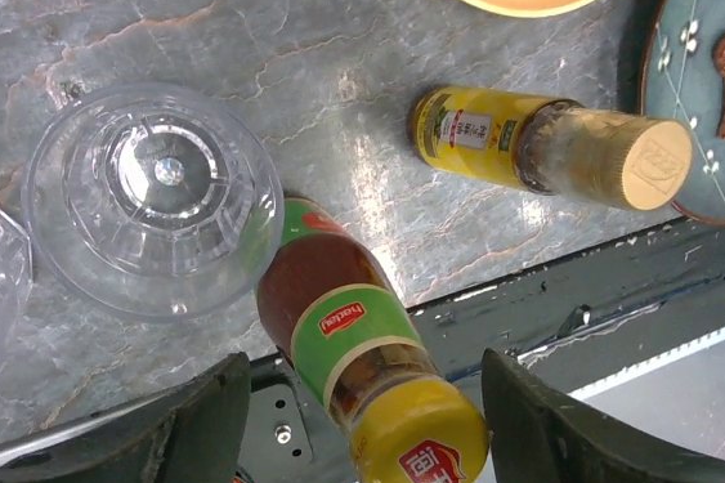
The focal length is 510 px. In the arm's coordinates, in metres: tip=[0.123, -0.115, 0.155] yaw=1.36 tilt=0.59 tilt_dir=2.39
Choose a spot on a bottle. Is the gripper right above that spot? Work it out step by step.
Bottle: at (332, 313)
Where the gripper would land: (363, 360)
Offset right in the picture ≈ -0.007 m
Offset up in the picture ≈ 0.012 m
Picture right, in the arm's axes = (cos(yaw), sin(yaw)) = (cos(1.36), sin(1.36)) = (0.209, 0.978)
Picture up, in the arm's axes = (-sin(yaw), cos(yaw)) = (-0.978, 0.209)
Move = offset right × picture right + offset up × picture up = -0.007 × (0.209, 0.978) + 0.012 × (-0.978, 0.209) = (-0.013, -0.004) m
Target = tip + move = (0.123, -0.115) + (-0.013, -0.004) = (0.110, -0.119) m
Distance to move = √((-0.013)² + (-0.004)²) = 0.014 m
Lined up (within 0.02 m)? 0.014 < 0.02, so yes
